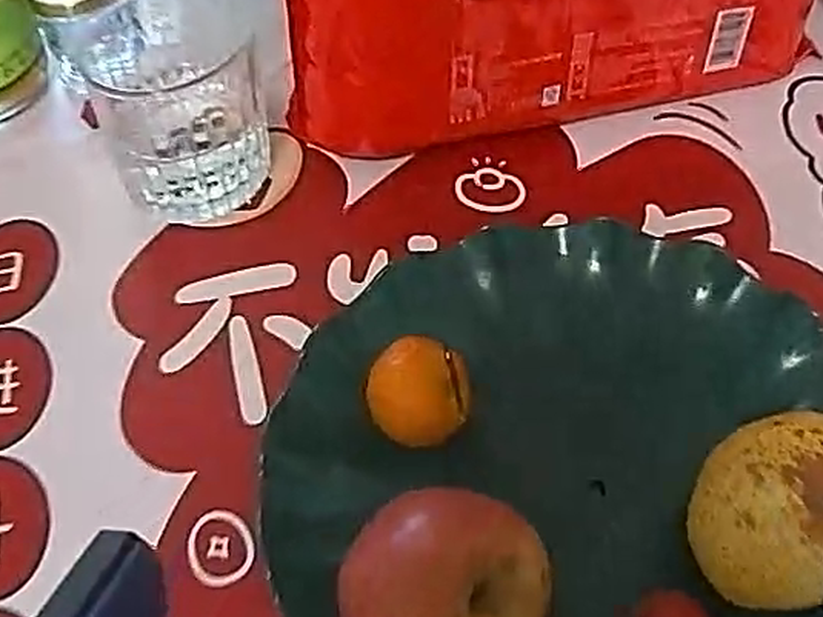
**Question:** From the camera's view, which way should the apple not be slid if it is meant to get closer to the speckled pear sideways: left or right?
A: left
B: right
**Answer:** A

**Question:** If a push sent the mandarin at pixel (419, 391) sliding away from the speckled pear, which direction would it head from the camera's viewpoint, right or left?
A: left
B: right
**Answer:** A

